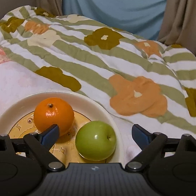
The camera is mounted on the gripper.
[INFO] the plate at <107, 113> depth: 20.8 centimetres
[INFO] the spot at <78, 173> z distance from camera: 5.3 centimetres
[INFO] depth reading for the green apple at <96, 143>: 15.4 centimetres
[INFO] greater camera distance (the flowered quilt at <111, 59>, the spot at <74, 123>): The flowered quilt at <111, 59>
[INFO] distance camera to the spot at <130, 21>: 116.9 centimetres
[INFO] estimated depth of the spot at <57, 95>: 22.6 centimetres
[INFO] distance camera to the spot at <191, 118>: 48.1 centimetres
